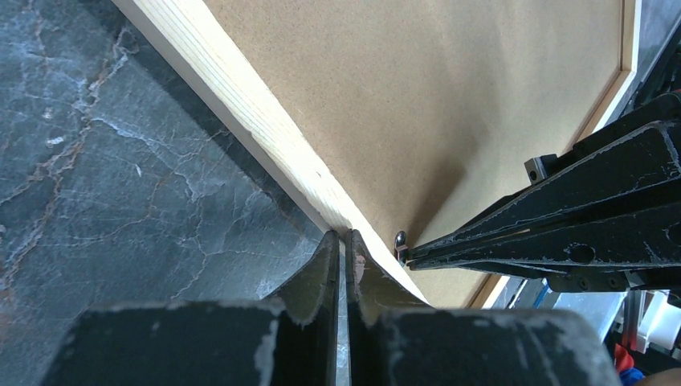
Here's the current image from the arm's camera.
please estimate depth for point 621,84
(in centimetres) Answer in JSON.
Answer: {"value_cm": 32.8}
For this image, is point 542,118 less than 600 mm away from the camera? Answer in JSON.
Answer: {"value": true}
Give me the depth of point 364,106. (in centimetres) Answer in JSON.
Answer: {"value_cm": 14.9}
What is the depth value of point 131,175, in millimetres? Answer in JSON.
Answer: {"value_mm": 109}
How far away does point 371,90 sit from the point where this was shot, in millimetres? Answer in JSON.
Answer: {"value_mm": 149}
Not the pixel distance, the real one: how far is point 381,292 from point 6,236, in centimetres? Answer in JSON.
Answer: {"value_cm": 10.3}
